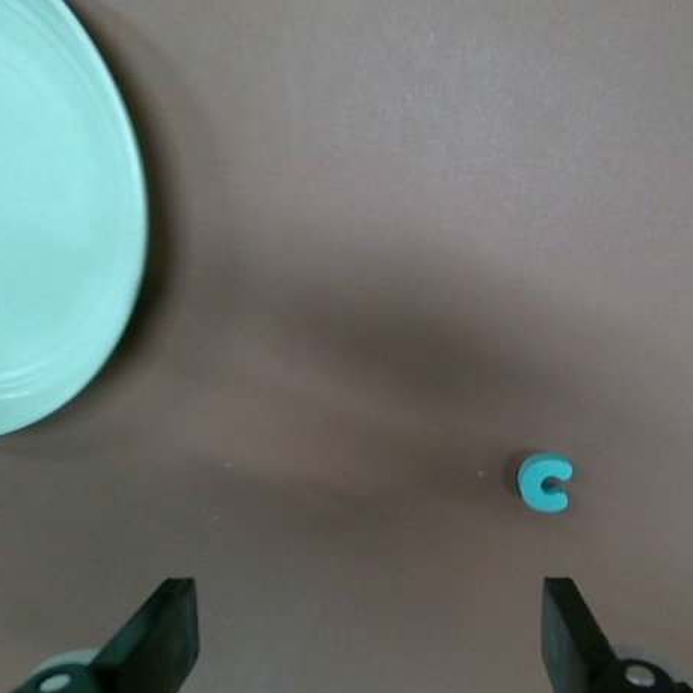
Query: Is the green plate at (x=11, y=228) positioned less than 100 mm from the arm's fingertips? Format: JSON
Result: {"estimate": false}
